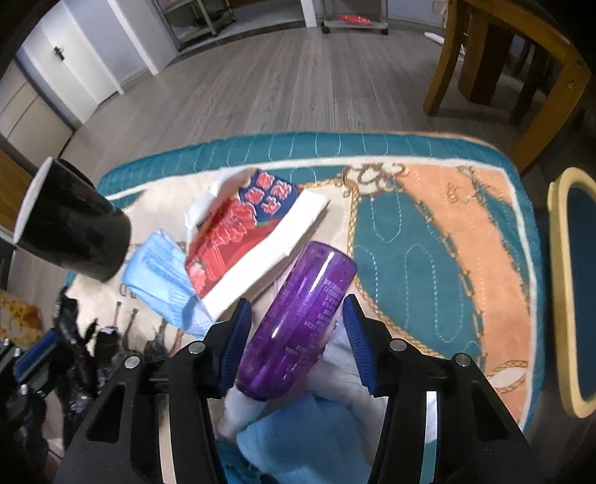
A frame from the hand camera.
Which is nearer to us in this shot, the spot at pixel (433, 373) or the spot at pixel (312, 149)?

Going with the spot at pixel (433, 373).

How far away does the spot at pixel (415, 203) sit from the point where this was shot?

Estimated at 142mm.

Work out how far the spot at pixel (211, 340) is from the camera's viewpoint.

Roughly 82mm.

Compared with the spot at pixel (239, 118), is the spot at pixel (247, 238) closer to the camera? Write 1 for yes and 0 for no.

1

